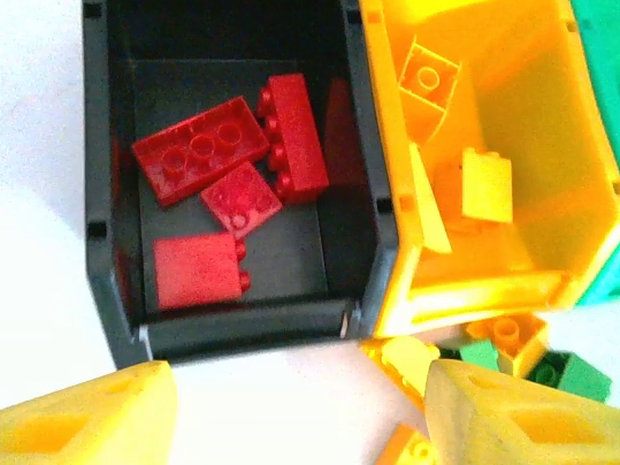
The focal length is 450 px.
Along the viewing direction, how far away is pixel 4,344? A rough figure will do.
21 cm

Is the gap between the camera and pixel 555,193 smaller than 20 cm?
Nope

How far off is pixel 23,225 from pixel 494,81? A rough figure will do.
29 cm

